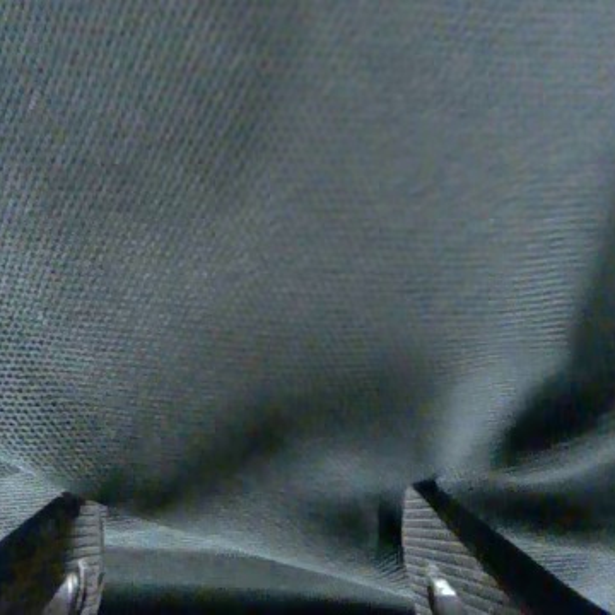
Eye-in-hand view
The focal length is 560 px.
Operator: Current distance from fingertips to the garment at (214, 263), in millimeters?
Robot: 45
